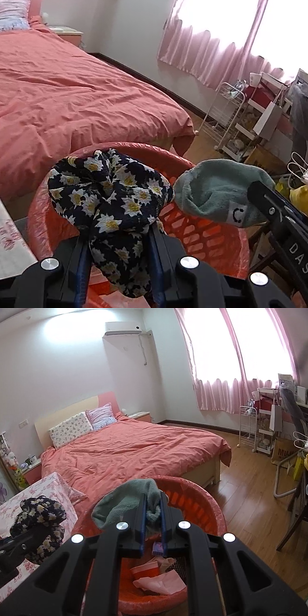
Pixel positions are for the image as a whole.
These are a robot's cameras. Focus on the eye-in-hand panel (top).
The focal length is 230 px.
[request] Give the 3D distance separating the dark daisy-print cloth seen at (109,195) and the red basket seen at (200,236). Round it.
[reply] 12 in.
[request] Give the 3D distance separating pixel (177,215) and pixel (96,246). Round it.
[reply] 13 in.
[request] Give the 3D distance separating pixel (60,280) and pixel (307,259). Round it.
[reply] 4 in.
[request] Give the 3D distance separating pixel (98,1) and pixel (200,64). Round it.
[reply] 64 in.
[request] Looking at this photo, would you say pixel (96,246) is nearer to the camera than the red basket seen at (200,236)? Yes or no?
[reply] Yes.
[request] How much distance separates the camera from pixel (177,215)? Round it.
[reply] 16 in.
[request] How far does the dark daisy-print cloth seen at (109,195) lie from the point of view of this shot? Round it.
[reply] 4 in.
